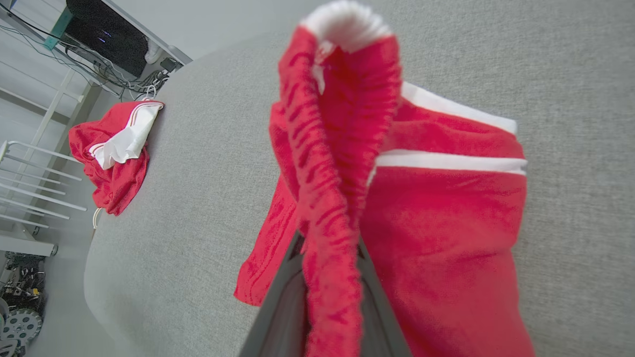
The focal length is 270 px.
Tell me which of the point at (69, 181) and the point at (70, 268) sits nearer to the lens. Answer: point at (70, 268)
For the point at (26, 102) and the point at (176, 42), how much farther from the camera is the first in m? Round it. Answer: 1.2
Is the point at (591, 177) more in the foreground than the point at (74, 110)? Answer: Yes
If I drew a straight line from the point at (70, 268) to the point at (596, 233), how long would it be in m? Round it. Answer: 2.2
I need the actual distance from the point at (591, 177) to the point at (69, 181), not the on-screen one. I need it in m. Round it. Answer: 2.9
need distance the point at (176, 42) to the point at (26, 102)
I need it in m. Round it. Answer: 2.3
